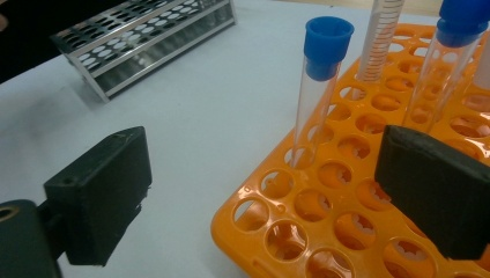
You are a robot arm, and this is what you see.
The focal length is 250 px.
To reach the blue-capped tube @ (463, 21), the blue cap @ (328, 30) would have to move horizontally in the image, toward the right.
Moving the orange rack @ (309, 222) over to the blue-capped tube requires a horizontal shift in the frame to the right.
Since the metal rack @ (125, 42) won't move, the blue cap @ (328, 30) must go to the left in the image to meet it.
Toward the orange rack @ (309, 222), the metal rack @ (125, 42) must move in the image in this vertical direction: down.
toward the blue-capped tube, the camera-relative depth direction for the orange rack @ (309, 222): closer
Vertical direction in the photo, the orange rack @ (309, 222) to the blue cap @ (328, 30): up.
